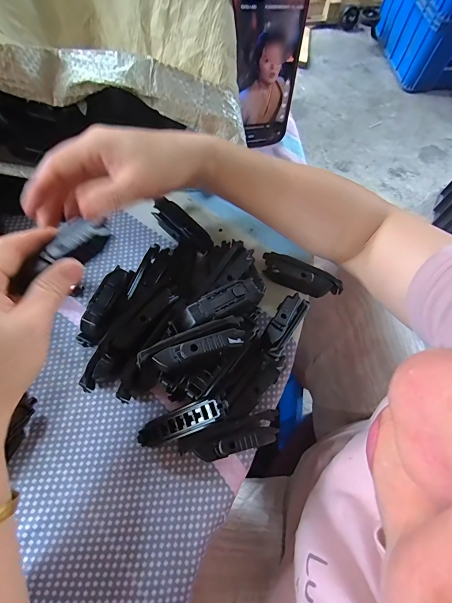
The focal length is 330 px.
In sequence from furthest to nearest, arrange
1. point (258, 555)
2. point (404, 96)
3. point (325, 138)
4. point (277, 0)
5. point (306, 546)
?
point (404, 96)
point (325, 138)
point (258, 555)
point (277, 0)
point (306, 546)

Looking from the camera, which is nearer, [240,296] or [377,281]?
[240,296]

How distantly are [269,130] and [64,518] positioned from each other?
1.425 ft

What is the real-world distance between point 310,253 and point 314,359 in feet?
0.615

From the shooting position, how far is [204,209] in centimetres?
36.2

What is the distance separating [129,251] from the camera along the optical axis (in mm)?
340

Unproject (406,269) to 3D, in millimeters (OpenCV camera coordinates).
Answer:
(164, -29, 303)

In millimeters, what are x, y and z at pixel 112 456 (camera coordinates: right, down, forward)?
(-90, 123, 265)

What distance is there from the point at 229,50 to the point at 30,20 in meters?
0.182

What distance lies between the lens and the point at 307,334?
0.469m

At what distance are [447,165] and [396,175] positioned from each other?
0.868 ft

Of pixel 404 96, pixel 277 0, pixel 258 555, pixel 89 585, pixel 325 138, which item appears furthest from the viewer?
pixel 404 96

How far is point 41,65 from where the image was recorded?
291mm

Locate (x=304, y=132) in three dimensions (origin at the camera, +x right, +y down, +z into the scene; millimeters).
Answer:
(379, -815, 1606)

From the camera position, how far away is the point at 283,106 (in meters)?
0.387

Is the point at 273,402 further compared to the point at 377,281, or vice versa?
the point at 377,281

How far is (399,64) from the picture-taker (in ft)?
6.063

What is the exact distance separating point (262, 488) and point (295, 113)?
1756 mm

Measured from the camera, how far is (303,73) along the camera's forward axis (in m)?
1.865

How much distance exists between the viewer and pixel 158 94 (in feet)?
0.943

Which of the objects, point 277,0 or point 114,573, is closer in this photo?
point 114,573

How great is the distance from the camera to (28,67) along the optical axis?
0.284 m

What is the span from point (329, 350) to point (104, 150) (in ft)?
1.154
